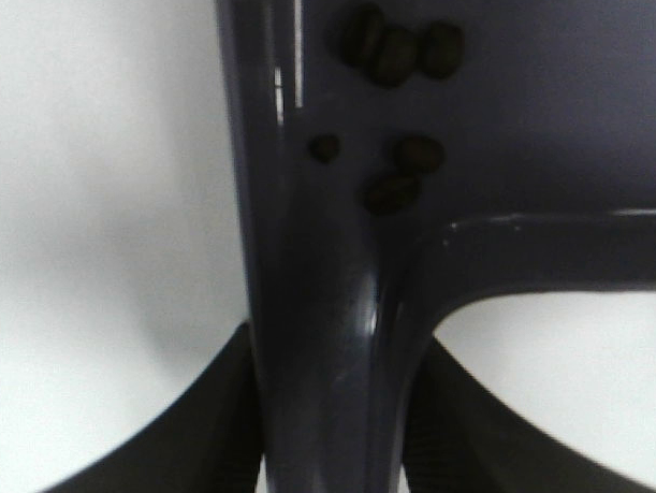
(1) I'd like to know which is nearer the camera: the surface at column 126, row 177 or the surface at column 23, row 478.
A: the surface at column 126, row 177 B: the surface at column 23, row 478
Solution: A: the surface at column 126, row 177
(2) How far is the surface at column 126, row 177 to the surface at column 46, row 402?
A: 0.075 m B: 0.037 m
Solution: A: 0.075 m
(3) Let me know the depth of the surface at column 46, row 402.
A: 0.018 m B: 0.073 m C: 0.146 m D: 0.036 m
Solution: C: 0.146 m
